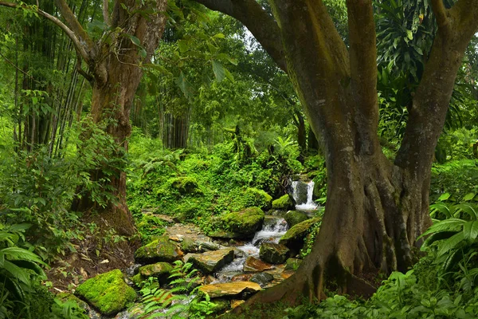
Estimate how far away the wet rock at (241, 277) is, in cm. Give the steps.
Opposite edges: (232, 277), (251, 277)
Real span ~ 29.7 cm
Span in pixels = 251 - 232 = 19 px
Focal length ~ 380 px
Depth = focal length * real span / span in pixels = 380 * 29.7 / 19 = 594.0 cm
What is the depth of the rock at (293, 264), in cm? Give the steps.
Opposite edges: (285, 263), (300, 263)
Real span ~ 24.9 cm
Span in pixels = 300 - 285 = 15 px
Depth = focal length * real span / span in pixels = 380 * 24.9 / 15 = 630.8 cm
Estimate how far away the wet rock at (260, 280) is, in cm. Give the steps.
Opposite edges: (250, 279), (273, 279)
Real span ~ 34.6 cm
Span in pixels = 273 - 250 = 23 px
Depth = focal length * real span / span in pixels = 380 * 34.6 / 23 = 571.7 cm
